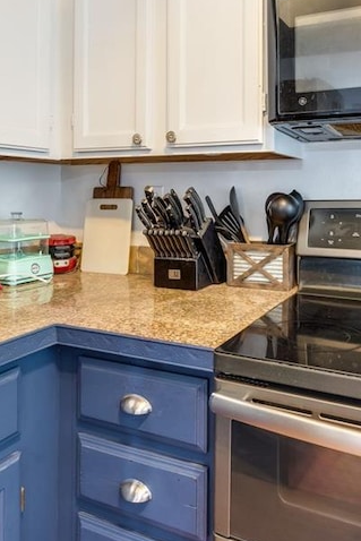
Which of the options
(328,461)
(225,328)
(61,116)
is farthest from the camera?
(61,116)

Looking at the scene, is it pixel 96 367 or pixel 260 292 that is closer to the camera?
pixel 96 367

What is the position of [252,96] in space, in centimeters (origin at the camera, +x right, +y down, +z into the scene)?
(21, -50, 127)

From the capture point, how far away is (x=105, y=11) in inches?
58.5

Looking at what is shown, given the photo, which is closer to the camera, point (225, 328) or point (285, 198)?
point (225, 328)

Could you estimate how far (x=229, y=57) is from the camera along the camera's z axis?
1.29 meters

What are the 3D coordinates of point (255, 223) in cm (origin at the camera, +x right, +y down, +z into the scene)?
(26, -17, 161)

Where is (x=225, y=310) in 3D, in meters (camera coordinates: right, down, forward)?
(0.12, 0.09, 1.26)

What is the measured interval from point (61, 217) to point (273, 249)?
102cm

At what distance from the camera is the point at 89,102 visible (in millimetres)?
1582

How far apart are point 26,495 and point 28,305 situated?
16.7 inches

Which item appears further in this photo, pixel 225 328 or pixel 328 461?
pixel 225 328

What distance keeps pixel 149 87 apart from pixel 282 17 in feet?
1.65

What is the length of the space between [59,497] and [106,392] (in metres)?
0.32

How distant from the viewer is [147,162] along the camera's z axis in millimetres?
1748

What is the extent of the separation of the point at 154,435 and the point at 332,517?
375 millimetres

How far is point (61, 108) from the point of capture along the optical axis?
1.66 meters

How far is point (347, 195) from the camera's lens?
56.6 inches

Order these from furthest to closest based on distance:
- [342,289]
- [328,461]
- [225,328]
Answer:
1. [342,289]
2. [225,328]
3. [328,461]

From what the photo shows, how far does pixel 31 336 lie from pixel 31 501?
1.25 feet

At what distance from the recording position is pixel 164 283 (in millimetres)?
1528

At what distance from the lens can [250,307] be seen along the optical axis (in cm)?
129

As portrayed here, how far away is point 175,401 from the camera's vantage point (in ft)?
3.47
